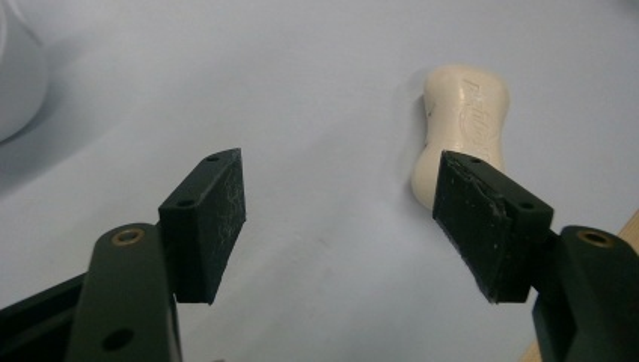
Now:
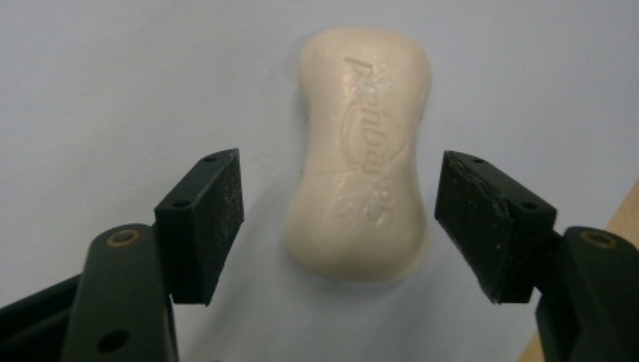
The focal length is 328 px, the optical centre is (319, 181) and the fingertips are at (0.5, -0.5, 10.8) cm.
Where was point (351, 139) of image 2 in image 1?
[466, 123]
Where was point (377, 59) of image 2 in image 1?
[482, 83]
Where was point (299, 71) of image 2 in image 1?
[425, 85]
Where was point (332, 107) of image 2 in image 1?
[453, 105]
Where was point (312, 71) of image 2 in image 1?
[439, 84]
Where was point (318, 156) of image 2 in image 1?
[442, 132]
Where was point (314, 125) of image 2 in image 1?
[439, 115]
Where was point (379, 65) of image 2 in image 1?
[483, 86]
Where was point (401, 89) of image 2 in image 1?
[495, 102]
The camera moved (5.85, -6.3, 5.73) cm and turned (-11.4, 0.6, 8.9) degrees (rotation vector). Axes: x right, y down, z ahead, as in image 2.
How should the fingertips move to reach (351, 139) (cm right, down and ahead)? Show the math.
In image 1: (466, 123)
Lens distortion: small
Without the rotation = (466, 123) rotated by (11.4, -0.6, -8.9) degrees = (455, 29)
Disparity in y = 29 − 139 = -110 px
Pixels from centre = 29 − 181 = -152 px
Depth = (focal length × move down − pixels from centre × move ahead) / disparity = (328 × (-6.3) − (-152) × 5.73) / (-110) = (-2066.4 − (-870.96)) / (-110) = -1195.44 / (-110) = 10.9 cm
Right of the camera = (x − centre x) × depth / focal length = (351 − 319) × 10.9 / 328 = 1.1 cm
Down from the camera = (y − centre y) × depth / focal length = (139 − 181) × 10.9 / 328 = -1.4 cm
Offset = (right, down, depth) − fingertips = (1.1, -1.4, 10.9) − (0.5, -0.5, 10.8) = (0.6, -0.9, 0.1) cm
Between the fingers? yes
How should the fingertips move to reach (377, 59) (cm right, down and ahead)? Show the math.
In image 1: (482, 83)
Lens distortion: small
Without the rotation = (482, 83) rotated by (11.4, -0.6, -8.9) degrees = (469, -20)
Disparity in x = 469 − 377 = 92 px
Pixels from centre = 469 − 319 = 150 px
Depth = (focal length × move right − pixels from centre × move ahead) / disparity = (328 × 5.85 − 150 × 5.73) / 92 = (1918.8 − 859.5) / 92 = 1059.3 / 92 = 11.5 cm
Right of the camera = (x − centre x) × depth / focal length = (377 − 319) × 11.5 / 328 = 2.0 cm
Down from the camera = (y − centre y) × depth / focal length = (59 − 181) × 11.5 / 328 = -4.3 cm
Offset = (right, down, depth) − fingertips = (2.0, -4.3, 11.5) − (0.5, -0.5, 10.8) = (1.5, -3.8, 0.7) cm
Between the fingers? no
